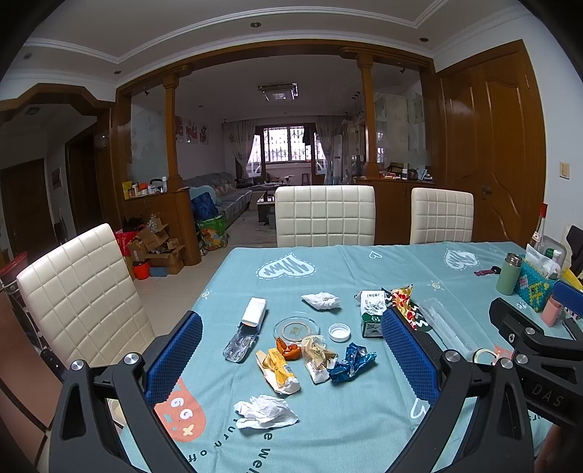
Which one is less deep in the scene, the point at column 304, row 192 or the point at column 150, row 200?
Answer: point at column 304, row 192
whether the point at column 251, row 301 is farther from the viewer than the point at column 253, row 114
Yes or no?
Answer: No
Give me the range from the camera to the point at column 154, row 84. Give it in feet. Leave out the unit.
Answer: 5.6
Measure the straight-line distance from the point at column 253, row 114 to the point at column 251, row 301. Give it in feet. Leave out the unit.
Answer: 17.8
